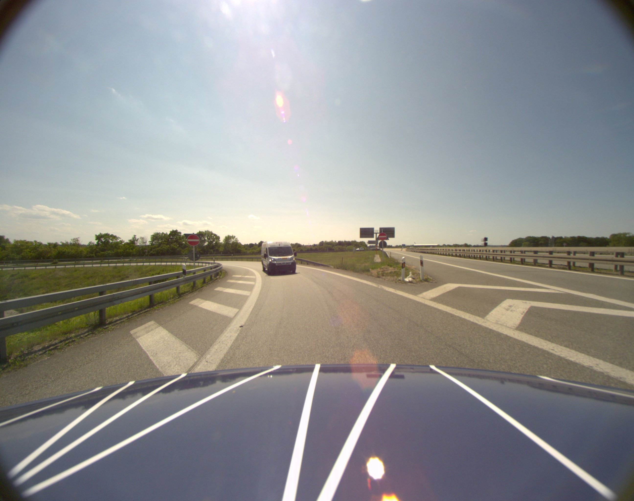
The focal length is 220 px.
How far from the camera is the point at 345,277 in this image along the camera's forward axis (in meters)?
12.8

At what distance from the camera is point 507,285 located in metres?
8.13

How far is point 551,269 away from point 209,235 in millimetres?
84720

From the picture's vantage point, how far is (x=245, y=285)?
12.0 meters

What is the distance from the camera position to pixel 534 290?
729cm

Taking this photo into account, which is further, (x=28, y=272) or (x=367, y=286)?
(x=28, y=272)

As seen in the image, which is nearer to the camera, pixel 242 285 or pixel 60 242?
pixel 242 285

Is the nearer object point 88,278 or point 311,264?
point 311,264

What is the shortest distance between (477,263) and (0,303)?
6214cm

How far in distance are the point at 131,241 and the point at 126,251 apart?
7.59m

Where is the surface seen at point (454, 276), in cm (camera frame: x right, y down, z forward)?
(651, 114, 1068)

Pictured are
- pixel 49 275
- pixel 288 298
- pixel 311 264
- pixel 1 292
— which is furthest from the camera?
pixel 49 275

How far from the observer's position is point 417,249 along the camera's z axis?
52811 millimetres

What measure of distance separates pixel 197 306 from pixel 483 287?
1015 centimetres

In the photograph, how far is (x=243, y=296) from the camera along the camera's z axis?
8.89 metres

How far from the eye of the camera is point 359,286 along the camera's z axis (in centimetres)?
972

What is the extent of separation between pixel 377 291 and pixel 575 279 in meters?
8.31

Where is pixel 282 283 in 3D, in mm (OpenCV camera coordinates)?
(-1899, 1647, 11929)

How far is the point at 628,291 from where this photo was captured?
6.73 m

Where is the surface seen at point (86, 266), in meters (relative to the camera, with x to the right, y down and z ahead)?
(-52.37, 3.01, 50.33)

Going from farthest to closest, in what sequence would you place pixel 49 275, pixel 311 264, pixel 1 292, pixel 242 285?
pixel 49 275
pixel 1 292
pixel 311 264
pixel 242 285

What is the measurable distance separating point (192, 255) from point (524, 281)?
2827 inches

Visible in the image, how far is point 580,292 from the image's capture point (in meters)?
6.73
